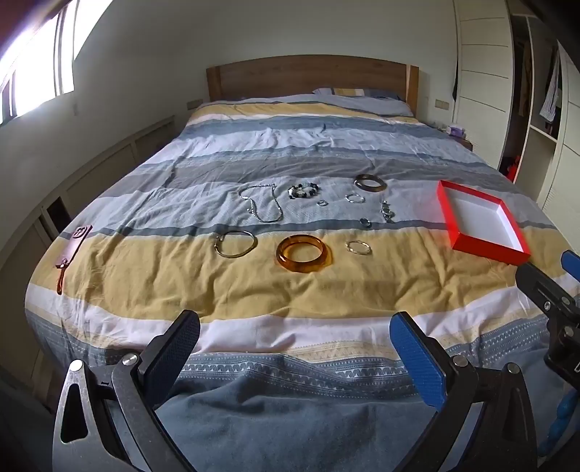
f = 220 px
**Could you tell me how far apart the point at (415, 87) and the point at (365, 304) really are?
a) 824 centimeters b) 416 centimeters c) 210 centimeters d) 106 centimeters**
c)

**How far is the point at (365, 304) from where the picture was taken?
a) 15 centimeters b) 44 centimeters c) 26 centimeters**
c)

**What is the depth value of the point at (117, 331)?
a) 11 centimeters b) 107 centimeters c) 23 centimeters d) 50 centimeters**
c)

